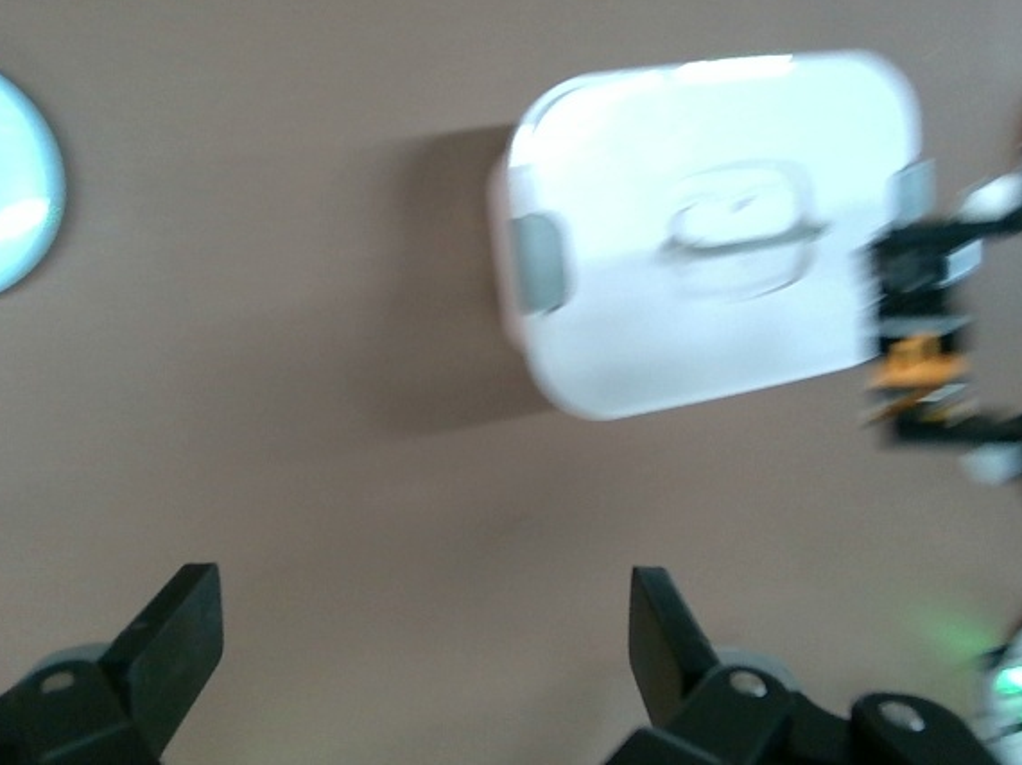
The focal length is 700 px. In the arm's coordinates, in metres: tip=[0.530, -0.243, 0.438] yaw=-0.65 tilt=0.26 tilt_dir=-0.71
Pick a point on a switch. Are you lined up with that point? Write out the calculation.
Switch: at (915, 364)
Going straight down, the gripper lands at: (320, 366)
Offset right in the image ≈ 0.156 m
Offset up in the image ≈ 0.049 m
Image right, in the arm's axes = (cos(yaw), sin(yaw)) = (cos(-0.65), sin(-0.65)) = (0.796, -0.605)
Image up, in the arm's axes = (-sin(yaw), cos(yaw)) = (0.605, 0.796)
Move = offset right * image right + offset up * image up = 0.156 * (0.796, -0.605) + 0.049 * (0.605, 0.796) = (0.154, -0.055) m
New position = tip + move = (0.530, -0.243) + (0.154, -0.055) = (0.684, -0.298) m
Distance to move = sqrt(0.154^2 + (-0.055)^2) = 0.164 m
Lined up (within 0.02 m)? 0.164 >= 0.02, so no
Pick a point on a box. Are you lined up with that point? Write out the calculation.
Box: at (714, 226)
Going straight down, the gripper lands at: (320, 366)
Offset right in the image ≈ 0.272 m
Offset up in the image ≈ 0.108 m
Image right, in the arm's axes = (cos(yaw), sin(yaw)) = (cos(-0.65), sin(-0.65)) = (0.796, -0.605)
Image up, in the arm's axes = (-sin(yaw), cos(yaw)) = (0.605, 0.796)
Move = offset right * image right + offset up * image up = 0.272 * (0.796, -0.605) + 0.108 * (0.605, 0.796) = (0.282, -0.079) m
New position = tip + move = (0.530, -0.243) + (0.282, -0.079) = (0.812, -0.322) m
Distance to move = sqrt(0.282^2 + (-0.079)^2) = 0.293 m
Lined up (within 0.02 m)? 0.293 >= 0.02, so no
